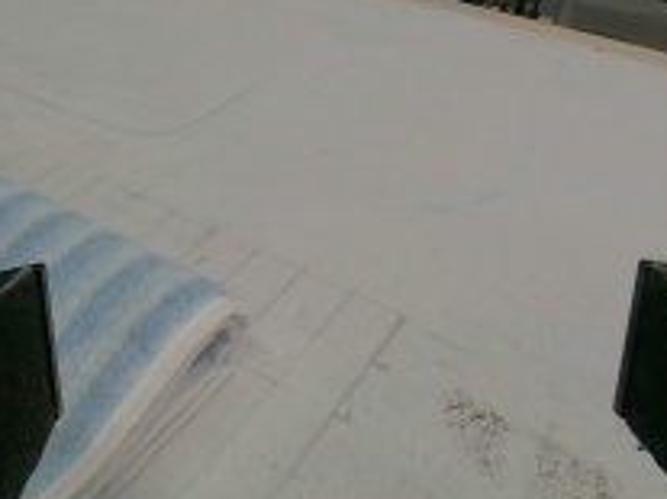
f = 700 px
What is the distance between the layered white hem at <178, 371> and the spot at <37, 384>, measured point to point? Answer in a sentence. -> I get 101 mm.
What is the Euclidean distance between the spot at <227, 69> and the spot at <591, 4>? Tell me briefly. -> Just about 2244 mm.
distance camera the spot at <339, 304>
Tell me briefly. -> 236 mm.
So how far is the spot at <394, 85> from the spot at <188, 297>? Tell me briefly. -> Straight line: 201 mm.
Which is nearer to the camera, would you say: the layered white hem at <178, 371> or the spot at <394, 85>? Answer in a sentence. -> The layered white hem at <178, 371> is nearer the lens.
